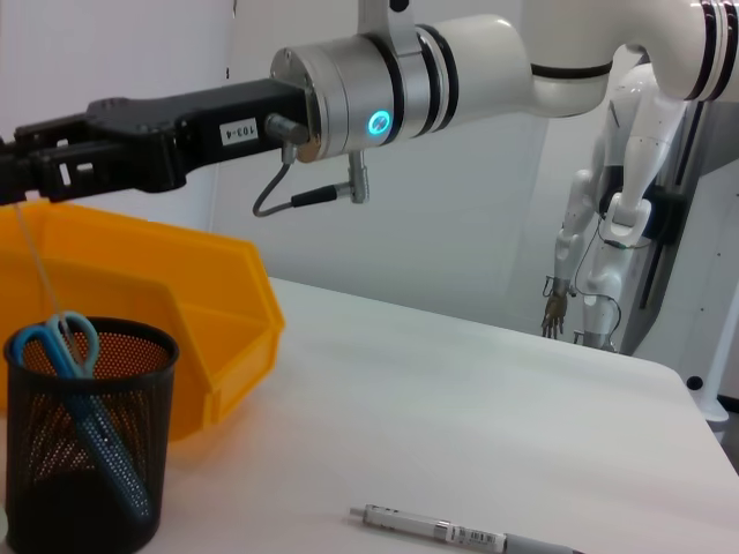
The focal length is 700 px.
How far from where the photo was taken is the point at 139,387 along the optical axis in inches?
13.33

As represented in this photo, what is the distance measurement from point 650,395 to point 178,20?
2.043 feet

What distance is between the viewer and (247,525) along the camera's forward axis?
40.9 centimetres

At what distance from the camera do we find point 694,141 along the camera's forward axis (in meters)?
1.969

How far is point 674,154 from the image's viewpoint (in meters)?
2.010

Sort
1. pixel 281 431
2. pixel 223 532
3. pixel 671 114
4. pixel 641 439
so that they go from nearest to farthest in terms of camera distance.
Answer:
1. pixel 223 532
2. pixel 281 431
3. pixel 641 439
4. pixel 671 114

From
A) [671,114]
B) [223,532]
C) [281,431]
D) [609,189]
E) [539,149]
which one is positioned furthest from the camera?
[609,189]

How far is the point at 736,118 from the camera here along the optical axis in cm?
192.2

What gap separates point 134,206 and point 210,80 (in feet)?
0.680

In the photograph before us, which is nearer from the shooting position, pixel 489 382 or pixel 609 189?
pixel 489 382

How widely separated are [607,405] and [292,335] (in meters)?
0.312

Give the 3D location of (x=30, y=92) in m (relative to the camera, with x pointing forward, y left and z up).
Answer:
(0.549, 0.255, 0.145)

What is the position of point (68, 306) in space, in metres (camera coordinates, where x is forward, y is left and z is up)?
(0.443, 0.183, -0.017)

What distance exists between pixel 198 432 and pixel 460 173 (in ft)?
1.776

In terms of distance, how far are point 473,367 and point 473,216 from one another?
0.256 m

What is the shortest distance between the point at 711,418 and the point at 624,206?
723mm

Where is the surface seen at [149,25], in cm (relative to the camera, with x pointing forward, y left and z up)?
(69.8, 20.8, 25.0)

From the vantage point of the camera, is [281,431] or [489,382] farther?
[489,382]

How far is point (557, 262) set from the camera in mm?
2539

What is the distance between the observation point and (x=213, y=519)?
0.409 metres

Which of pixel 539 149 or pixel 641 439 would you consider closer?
pixel 641 439

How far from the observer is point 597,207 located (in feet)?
7.369

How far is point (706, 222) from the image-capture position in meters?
1.990
